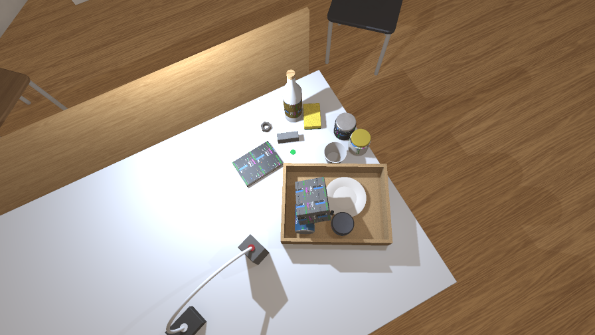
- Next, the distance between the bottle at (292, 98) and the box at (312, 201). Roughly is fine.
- 0.4 meters.
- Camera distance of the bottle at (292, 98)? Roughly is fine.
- 1.3 meters.
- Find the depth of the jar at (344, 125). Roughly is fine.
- 1.3 meters.
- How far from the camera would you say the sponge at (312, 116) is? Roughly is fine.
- 1.4 meters.
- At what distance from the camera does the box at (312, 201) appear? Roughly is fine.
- 1.2 meters.
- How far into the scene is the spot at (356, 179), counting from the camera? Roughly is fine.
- 1.4 meters.
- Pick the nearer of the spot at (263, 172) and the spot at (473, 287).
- The spot at (263, 172).
